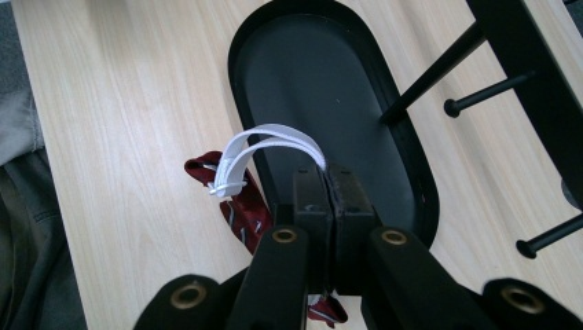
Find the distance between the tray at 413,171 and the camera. Approx. 30.4 cm
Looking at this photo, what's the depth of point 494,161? Approx. 31.6 cm
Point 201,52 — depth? Approx. 32.6 cm
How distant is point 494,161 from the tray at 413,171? Approx. 9.3 cm
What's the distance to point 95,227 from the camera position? Approx. 28.9 cm
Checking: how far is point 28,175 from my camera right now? Approx. 36.8 cm
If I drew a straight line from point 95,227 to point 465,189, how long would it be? Approx. 37.4 cm
